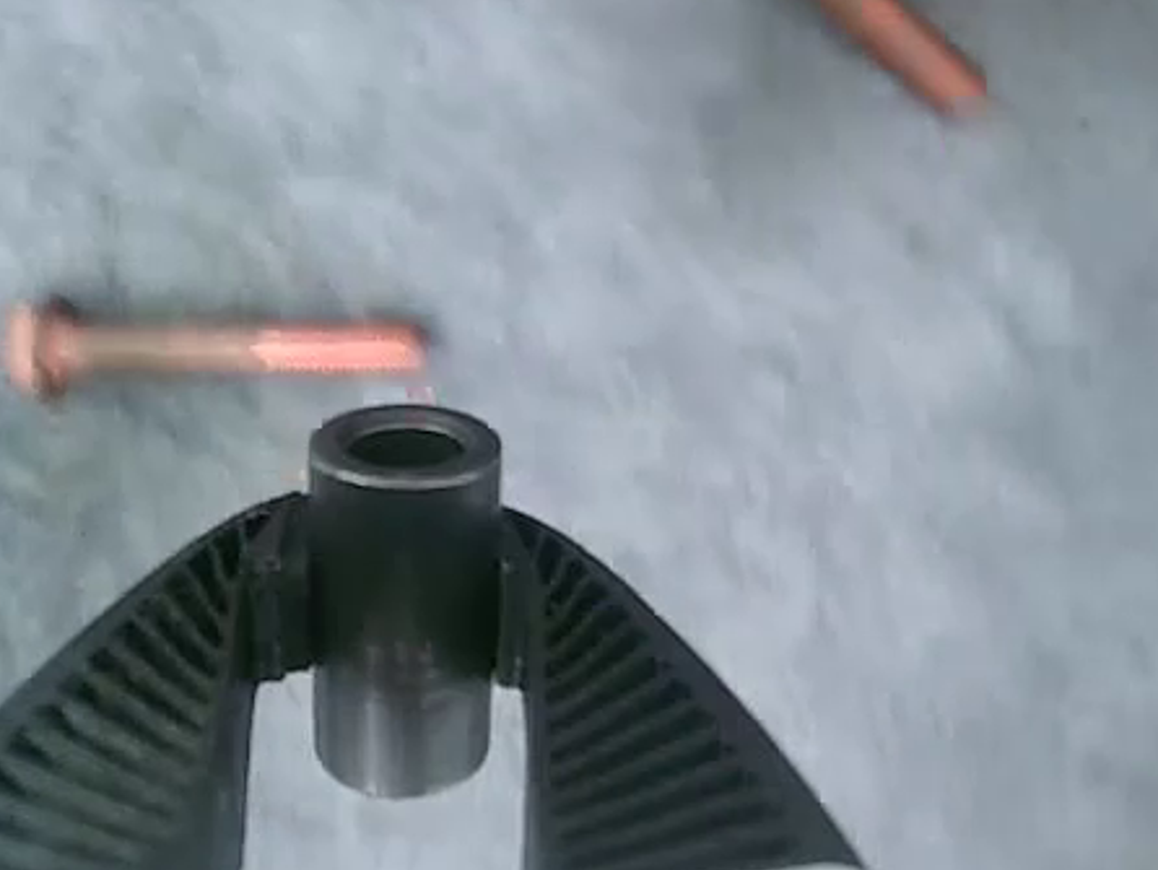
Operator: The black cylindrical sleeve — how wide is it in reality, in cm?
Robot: 1.9 centimeters.
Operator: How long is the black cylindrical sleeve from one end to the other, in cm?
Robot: 4.3 centimeters.
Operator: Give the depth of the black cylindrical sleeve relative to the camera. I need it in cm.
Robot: 11.8 centimeters.
